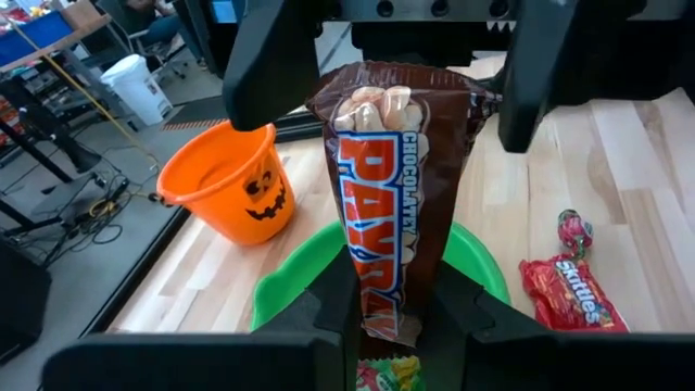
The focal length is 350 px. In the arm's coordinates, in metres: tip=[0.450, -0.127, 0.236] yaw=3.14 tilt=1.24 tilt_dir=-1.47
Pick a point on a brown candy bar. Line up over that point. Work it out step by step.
Brown candy bar: at (382, 185)
Where the gripper would land: (383, 260)
Gap right in the picture ≈ 0.008 m
Gap up in the picture ≈ -0.015 m, ignoring height (the point only appears above the landing spot because of the viewpoint)
Picture right, in the arm's axes = (cos(yaw), sin(yaw)) = (cos(3.14), sin(3.14)) = (-1.000, 0.002)
Picture up, in the arm's axes = (-sin(yaw), cos(yaw)) = (-0.002, -1.000)
Move = gap right × picture right + gap up × picture up = 0.008 × (-1.000, 0.002) + (-0.015) × (-0.002, -1.000) = (-0.008, 0.015) m
New position = tip + move = (0.450, -0.127) + (-0.008, 0.015) = (0.442, -0.112) m
Distance to move = √((-0.008)² + 0.015²) = 0.017 m
Lined up already (within 0.02 m)? 0.017 < 0.02, so yes
